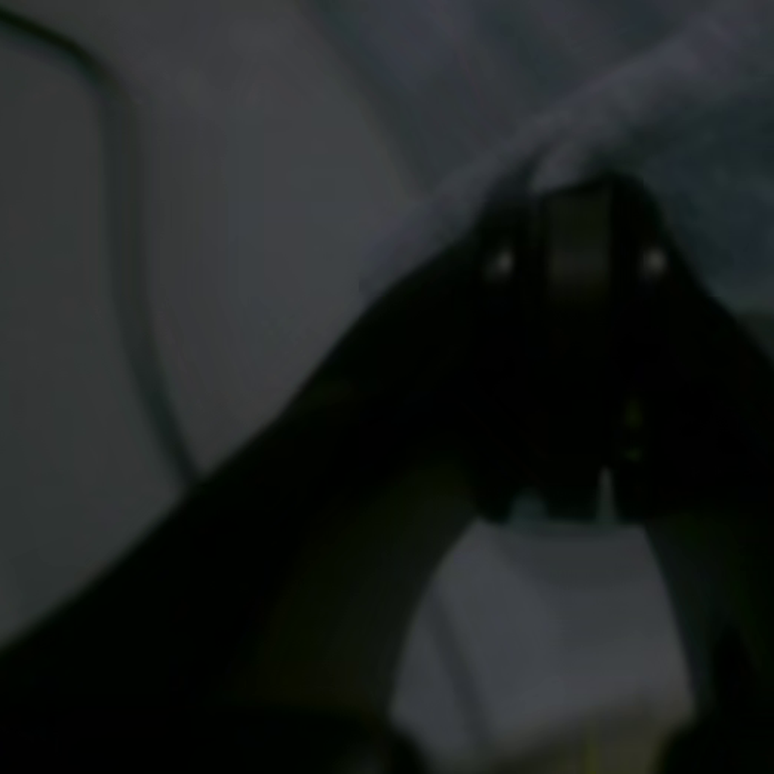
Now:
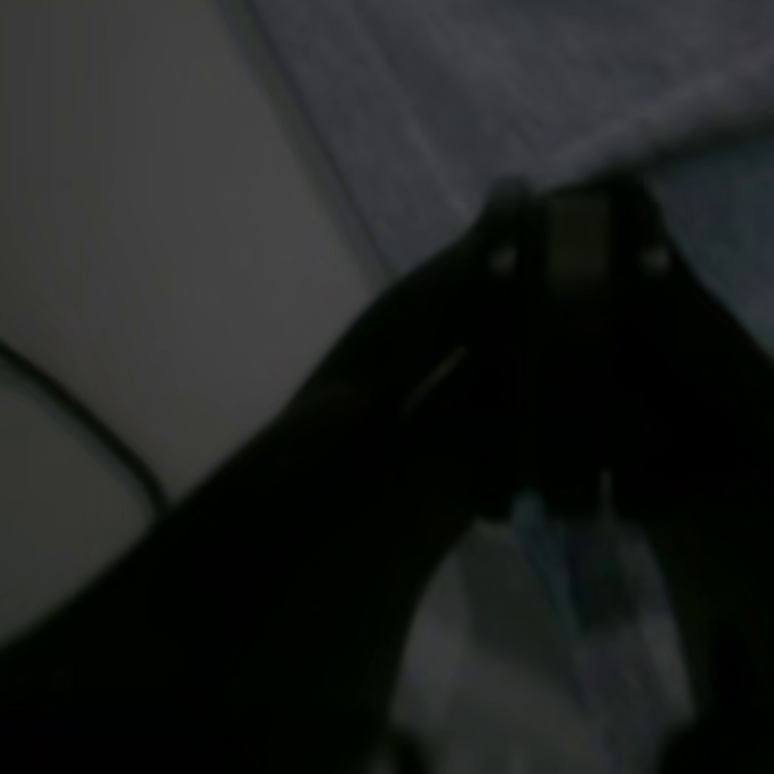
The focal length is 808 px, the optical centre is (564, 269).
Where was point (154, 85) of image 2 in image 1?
out of view
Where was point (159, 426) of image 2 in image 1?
out of view
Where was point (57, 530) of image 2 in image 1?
[33, 123]
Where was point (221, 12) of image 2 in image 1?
out of view
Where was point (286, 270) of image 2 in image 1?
out of view
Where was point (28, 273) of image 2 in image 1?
out of view
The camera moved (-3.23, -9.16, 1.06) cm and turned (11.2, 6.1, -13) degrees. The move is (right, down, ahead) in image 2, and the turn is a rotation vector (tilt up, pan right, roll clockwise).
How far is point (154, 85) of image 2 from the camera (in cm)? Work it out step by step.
In image 1: out of view, so can't triangulate
Depth ≈ 20.0 cm
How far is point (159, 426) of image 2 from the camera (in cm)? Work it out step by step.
In image 1: out of view, so can't triangulate
Depth ≈ 18.5 cm
